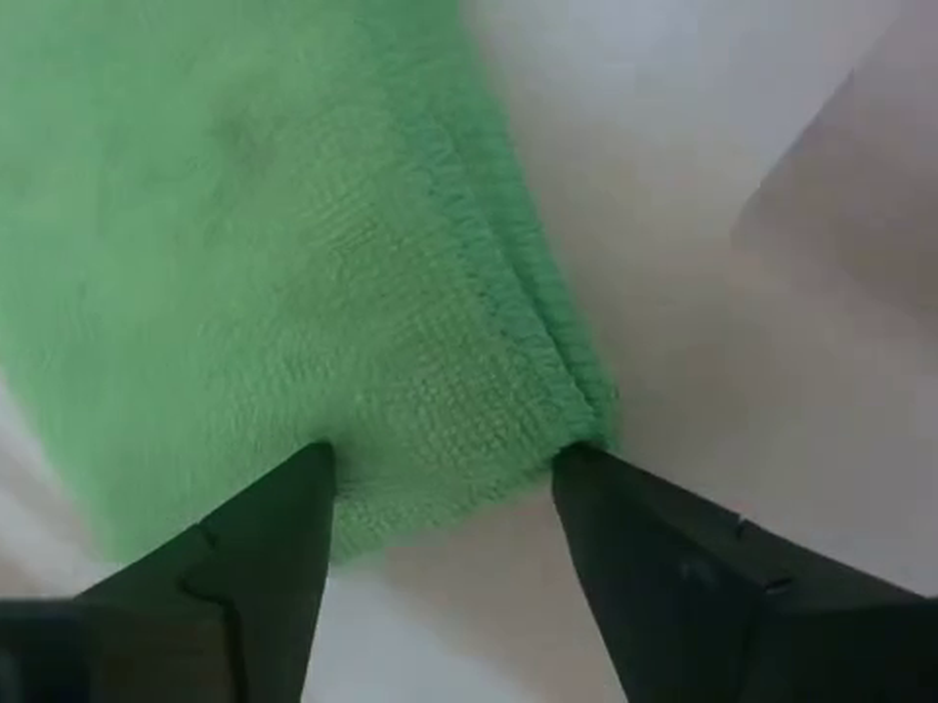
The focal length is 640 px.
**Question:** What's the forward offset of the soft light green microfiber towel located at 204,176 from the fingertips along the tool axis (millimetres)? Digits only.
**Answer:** 17

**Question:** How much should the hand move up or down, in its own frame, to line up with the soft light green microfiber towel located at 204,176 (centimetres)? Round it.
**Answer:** up by 5

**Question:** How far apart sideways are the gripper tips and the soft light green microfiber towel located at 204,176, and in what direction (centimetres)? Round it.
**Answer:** left by 4

